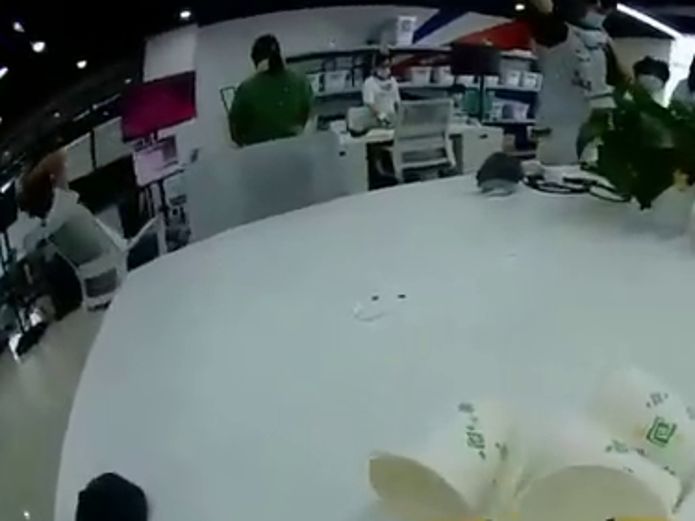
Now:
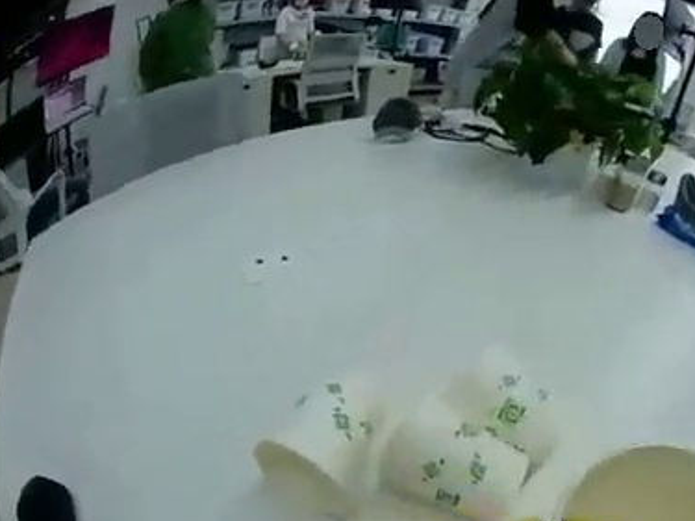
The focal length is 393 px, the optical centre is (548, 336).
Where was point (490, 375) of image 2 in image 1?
[634, 393]
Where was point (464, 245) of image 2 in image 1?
[585, 284]
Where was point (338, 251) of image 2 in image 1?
[457, 290]
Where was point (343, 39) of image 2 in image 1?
[431, 107]
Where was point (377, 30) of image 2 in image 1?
[462, 97]
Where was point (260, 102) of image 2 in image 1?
[357, 170]
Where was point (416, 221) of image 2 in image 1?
[534, 264]
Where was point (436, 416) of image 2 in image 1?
[583, 433]
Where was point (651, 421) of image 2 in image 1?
out of view
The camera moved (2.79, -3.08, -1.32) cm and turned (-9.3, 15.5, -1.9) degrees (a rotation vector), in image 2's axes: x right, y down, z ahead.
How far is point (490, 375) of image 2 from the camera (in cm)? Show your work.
In image 1: (634, 393)
Lens distortion: small
With the camera's turn undone = (634, 393) rotated by (9.3, -15.5, 1.9) degrees = (525, 329)
Parallax in y = 329 - 375 = -46 px
Pixels from centre = 329 - 336 = -7 px
Depth = (focal length × move down - pixels from centre × move ahead) / parallax = (393 × (-3.08) - (-7) × (-1.32)) / (-46) = (-1210.44 - 9.24) / (-46) = -1219.68 / (-46) = 26.5 cm
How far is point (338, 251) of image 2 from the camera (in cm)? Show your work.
In image 1: (457, 290)
Lens distortion: too large to triangulate
Depth ≈ 42.7 cm
